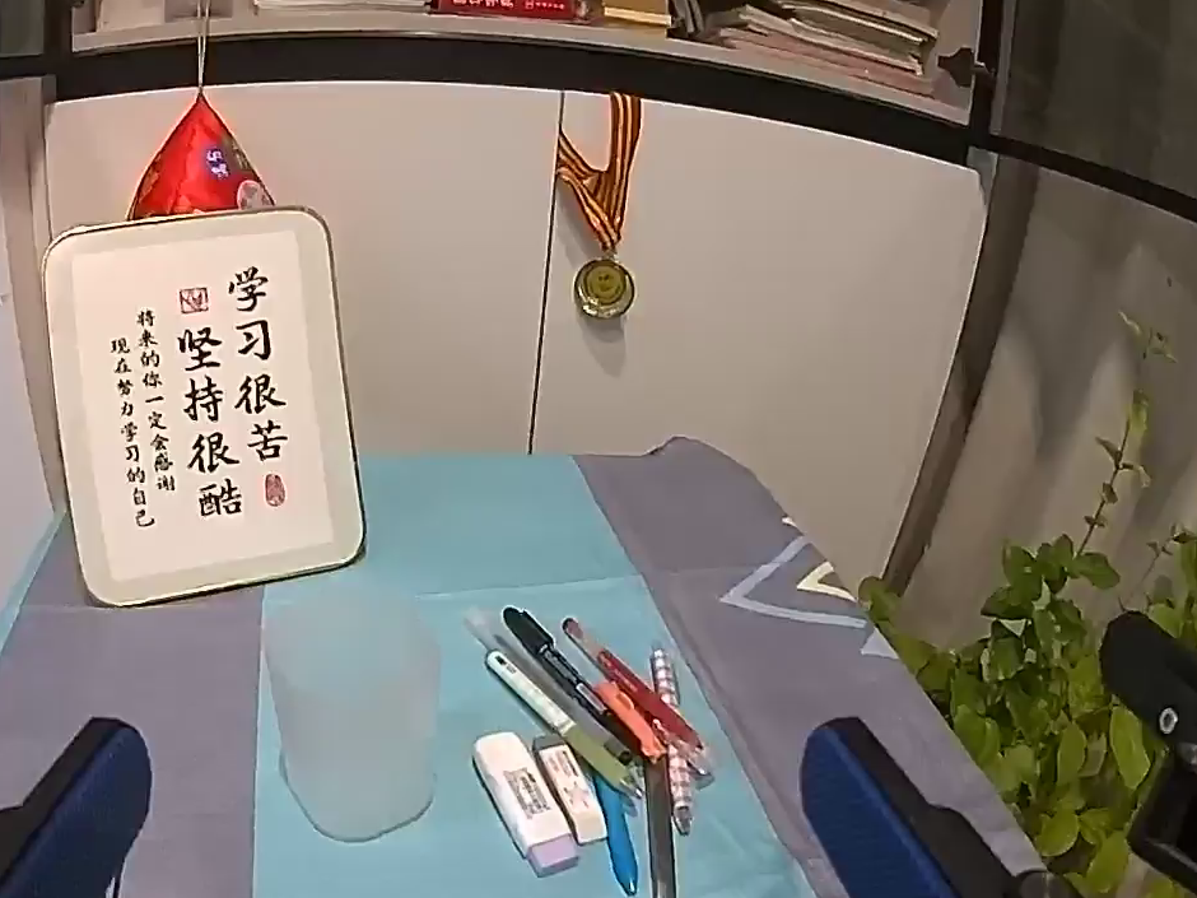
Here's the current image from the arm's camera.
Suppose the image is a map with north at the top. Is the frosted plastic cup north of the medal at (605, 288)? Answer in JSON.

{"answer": "no"}

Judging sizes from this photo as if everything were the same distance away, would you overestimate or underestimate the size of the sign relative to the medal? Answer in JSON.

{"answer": "overestimate"}

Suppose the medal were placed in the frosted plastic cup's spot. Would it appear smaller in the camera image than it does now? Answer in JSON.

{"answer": "no"}

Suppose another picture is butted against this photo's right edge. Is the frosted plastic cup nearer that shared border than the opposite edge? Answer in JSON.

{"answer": "no"}

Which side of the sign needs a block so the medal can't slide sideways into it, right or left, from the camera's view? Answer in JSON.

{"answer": "right"}

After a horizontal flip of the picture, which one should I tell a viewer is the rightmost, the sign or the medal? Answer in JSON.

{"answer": "the sign"}

